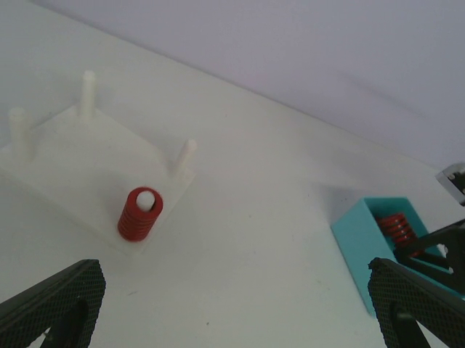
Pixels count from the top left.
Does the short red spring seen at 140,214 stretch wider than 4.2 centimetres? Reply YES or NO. NO
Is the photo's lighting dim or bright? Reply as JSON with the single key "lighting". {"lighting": "dim"}
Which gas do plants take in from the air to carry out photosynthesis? Plants take in carbon dioxide for photosynthesis.
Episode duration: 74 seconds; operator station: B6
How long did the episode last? 74 seconds
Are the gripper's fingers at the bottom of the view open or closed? The gripper is open, with its two fingers wide apart.
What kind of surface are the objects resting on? A plain, pale tabletop
